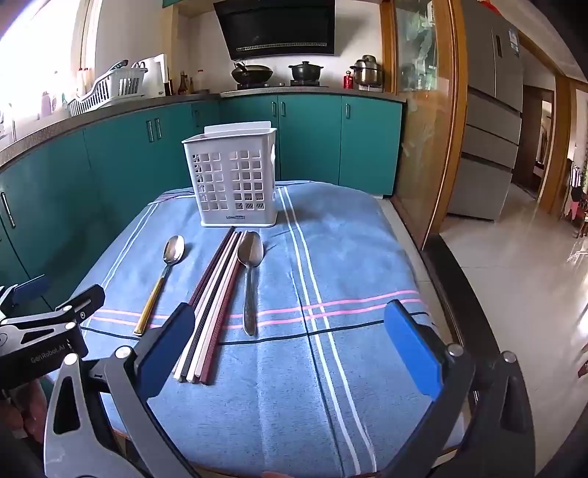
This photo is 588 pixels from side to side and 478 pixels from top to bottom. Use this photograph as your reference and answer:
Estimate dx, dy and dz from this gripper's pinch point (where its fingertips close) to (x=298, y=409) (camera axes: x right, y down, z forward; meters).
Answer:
(0.006, 0.106, 0.020)

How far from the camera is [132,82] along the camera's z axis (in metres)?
0.607

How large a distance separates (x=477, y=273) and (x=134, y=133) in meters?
1.778

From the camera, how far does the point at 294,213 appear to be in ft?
1.357

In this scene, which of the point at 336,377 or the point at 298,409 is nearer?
the point at 298,409

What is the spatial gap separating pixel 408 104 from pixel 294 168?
94.0 cm

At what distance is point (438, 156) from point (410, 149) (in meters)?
0.382

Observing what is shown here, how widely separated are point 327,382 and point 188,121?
1.290 meters

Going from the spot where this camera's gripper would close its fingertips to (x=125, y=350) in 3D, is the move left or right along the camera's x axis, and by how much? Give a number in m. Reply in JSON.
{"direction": "left", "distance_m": 0.062}

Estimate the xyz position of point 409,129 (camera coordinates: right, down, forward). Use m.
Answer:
(0.774, -0.712, 1.207)

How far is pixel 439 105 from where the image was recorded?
78.5cm

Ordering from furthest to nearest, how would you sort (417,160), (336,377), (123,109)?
(417,160) > (123,109) > (336,377)

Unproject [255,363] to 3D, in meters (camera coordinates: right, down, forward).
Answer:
(-0.033, 0.117, 0.189)

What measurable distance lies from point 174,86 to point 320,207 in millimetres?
1717

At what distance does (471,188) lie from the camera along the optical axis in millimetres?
1240

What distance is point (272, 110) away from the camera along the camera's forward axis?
4.382 feet

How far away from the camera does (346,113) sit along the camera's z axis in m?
1.287

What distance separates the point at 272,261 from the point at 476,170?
1679 mm

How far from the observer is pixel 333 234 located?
0.355 meters

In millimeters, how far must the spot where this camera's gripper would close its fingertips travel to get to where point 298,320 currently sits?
112

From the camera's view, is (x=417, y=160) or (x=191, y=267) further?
(x=417, y=160)

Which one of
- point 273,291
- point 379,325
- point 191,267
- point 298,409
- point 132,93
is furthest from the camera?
point 132,93

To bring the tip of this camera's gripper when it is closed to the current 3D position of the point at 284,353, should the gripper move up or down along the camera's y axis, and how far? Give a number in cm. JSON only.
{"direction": "down", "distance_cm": 7.3}

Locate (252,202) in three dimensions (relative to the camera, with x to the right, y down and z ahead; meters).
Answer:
(-0.061, -0.059, 0.358)

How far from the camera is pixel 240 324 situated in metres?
0.227

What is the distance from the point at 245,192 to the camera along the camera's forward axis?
34.9 centimetres
